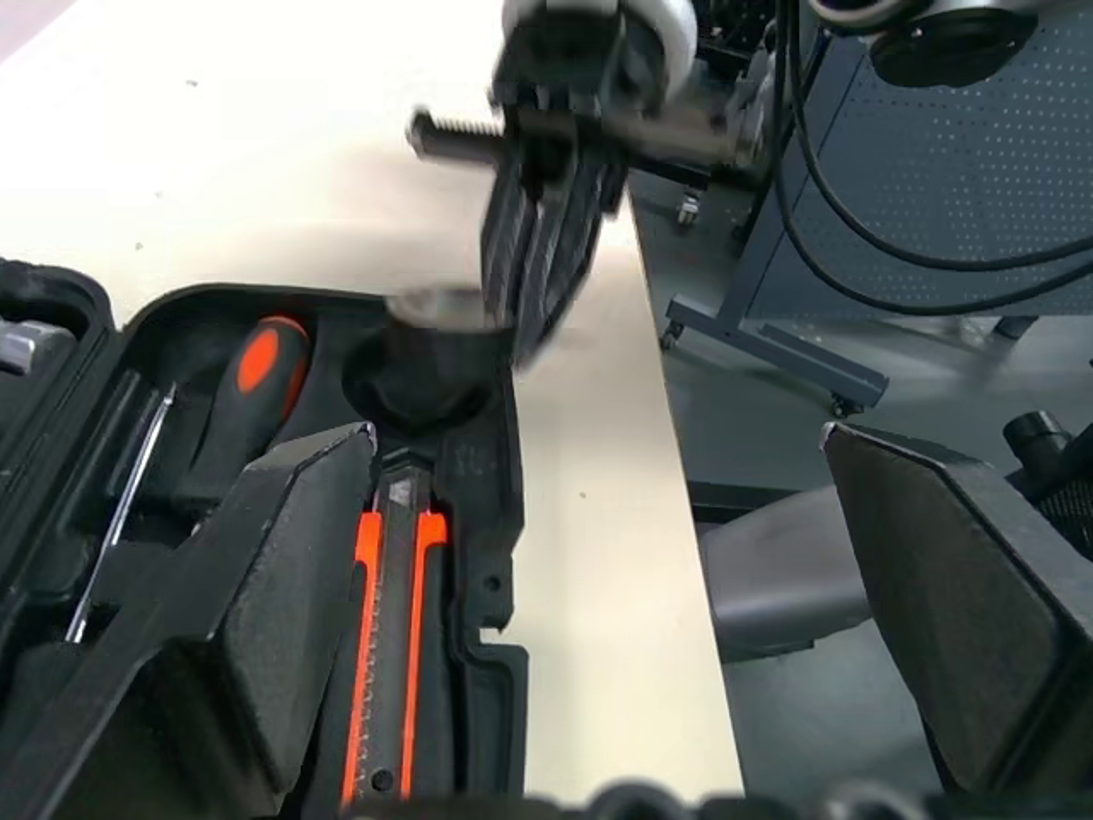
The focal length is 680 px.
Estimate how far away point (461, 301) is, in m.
0.232
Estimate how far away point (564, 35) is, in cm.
21.3
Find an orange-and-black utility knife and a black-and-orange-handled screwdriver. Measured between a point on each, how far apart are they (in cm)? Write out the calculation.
Orange-and-black utility knife: at (400, 755), depth: about 16.8 cm
Black-and-orange-handled screwdriver: at (260, 388), depth: about 23.3 cm
Offset across the image: about 11.2 cm
Depth offset = 23.3 - 16.8 = 6.5 cm
Distance = sqrt(offset across the image^2 + depth offset^2) = sqrt(11.2^2 + 6.5^2) = 12.9 cm
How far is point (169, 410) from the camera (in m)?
0.232
